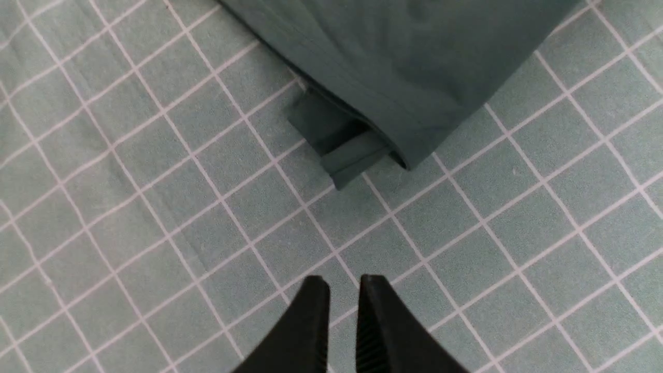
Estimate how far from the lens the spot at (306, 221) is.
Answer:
Roughly 0.334 m from the viewpoint.
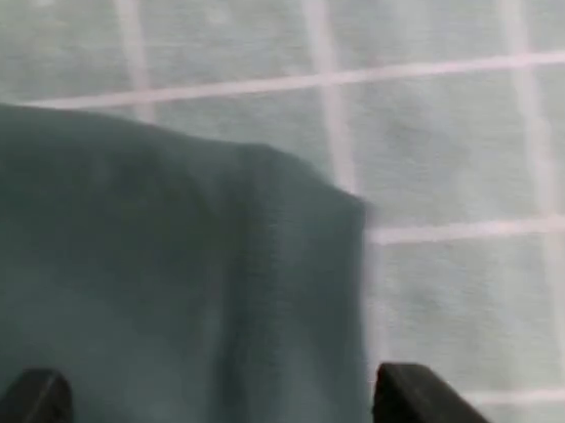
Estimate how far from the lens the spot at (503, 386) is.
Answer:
Roughly 0.233 m from the viewpoint.
